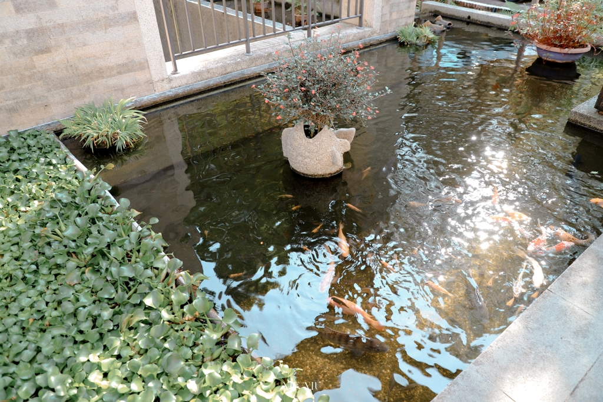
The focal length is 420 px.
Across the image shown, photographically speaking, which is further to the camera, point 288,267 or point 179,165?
point 179,165

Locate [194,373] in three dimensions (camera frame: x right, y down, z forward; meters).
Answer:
(-0.60, 0.97, 2.37)

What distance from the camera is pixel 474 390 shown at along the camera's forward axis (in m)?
2.62

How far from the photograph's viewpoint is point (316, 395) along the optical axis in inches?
109

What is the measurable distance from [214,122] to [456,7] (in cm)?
863

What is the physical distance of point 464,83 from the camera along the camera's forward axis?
744 cm

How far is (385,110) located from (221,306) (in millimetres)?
4323

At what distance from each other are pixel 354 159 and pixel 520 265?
2326 mm

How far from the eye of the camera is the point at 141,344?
2.49 meters

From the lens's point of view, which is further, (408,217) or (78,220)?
(408,217)

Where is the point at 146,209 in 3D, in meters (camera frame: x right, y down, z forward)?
(-1.66, 0.09, 4.53)

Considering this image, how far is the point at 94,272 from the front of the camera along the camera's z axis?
3.06 metres

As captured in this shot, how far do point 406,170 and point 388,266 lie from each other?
1717 millimetres

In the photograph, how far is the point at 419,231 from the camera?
418 cm

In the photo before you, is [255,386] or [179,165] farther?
[179,165]

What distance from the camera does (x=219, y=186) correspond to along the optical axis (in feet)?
16.1

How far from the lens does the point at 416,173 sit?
5.06 m

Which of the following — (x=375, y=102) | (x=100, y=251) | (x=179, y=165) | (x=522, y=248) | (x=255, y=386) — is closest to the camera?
(x=255, y=386)

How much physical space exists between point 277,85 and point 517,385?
355 cm

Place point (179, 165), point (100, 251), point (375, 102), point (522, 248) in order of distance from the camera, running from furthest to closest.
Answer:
point (375, 102)
point (179, 165)
point (522, 248)
point (100, 251)

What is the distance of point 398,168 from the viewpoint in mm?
5168

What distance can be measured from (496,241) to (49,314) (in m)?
3.75

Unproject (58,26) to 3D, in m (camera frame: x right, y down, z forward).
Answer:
(-3.22, -2.32, 5.60)
